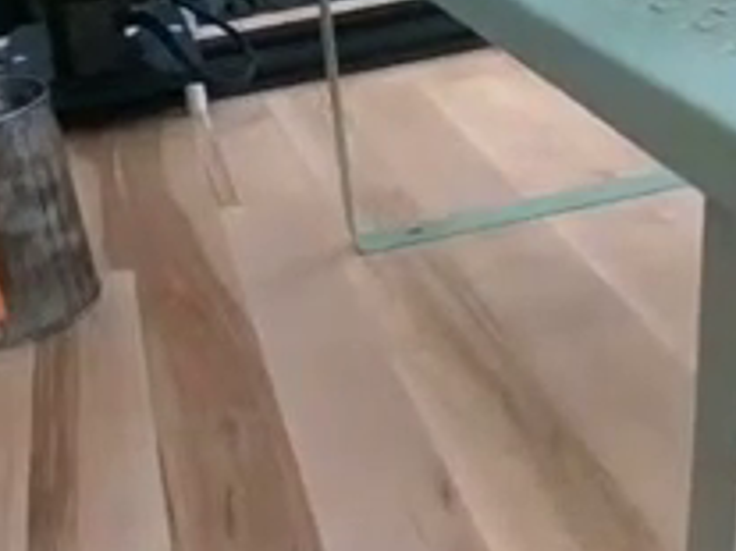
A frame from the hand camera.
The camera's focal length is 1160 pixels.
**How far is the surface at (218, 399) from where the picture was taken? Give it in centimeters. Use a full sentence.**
From the lens, the surface at (218, 399) is about 41.1 cm away.

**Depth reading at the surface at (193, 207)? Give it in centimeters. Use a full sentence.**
From the viewpoint of this photo, the surface at (193, 207) is 57.2 cm away.

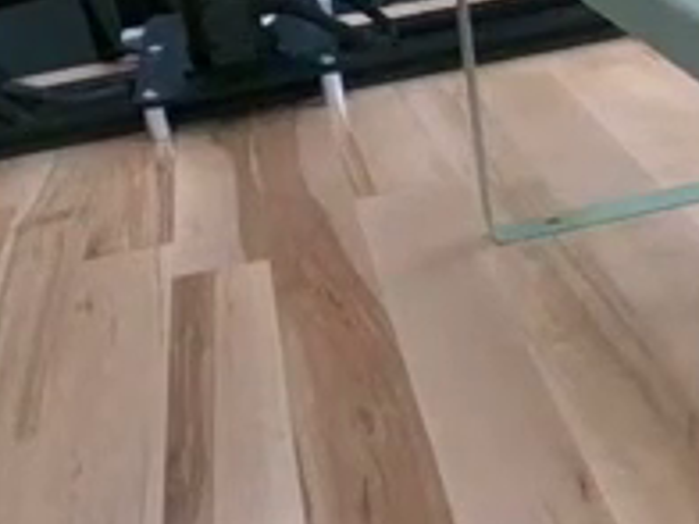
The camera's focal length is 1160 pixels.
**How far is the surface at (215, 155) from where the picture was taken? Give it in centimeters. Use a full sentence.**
From the lens, the surface at (215, 155) is about 66.5 cm away.

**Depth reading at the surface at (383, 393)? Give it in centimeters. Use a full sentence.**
From the viewpoint of this photo, the surface at (383, 393) is 40.9 cm away.

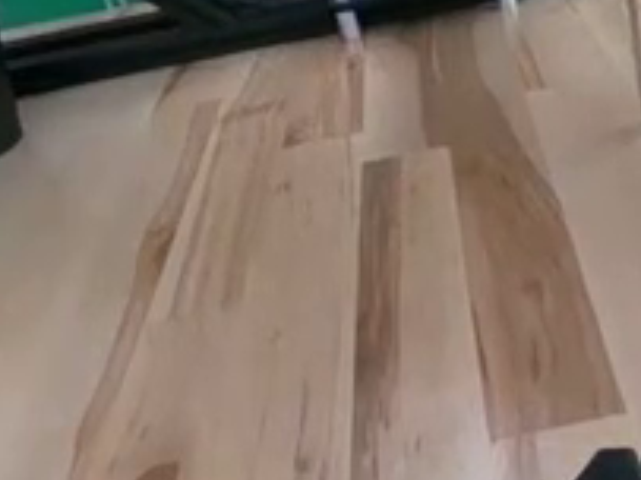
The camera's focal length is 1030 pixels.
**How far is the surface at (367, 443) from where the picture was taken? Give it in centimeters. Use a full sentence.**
From the lens, the surface at (367, 443) is about 33.4 cm away.

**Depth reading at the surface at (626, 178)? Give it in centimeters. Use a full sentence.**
From the viewpoint of this photo, the surface at (626, 178) is 44.0 cm away.

